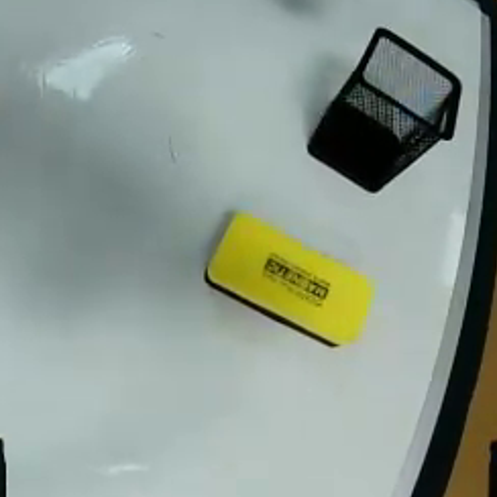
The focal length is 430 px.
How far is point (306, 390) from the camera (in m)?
0.282
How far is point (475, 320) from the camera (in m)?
0.339
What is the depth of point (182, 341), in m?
0.272
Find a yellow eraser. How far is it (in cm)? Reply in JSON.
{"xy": [261, 265], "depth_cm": 27.3}
